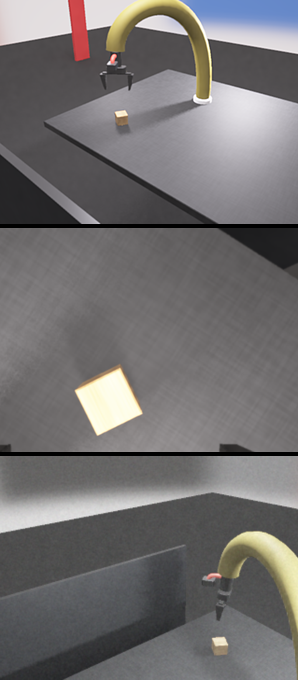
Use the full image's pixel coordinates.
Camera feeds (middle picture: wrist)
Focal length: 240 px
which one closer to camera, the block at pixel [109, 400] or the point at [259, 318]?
The block at pixel [109, 400]
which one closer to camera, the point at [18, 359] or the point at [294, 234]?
The point at [18, 359]
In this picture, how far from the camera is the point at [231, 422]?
10.6 in
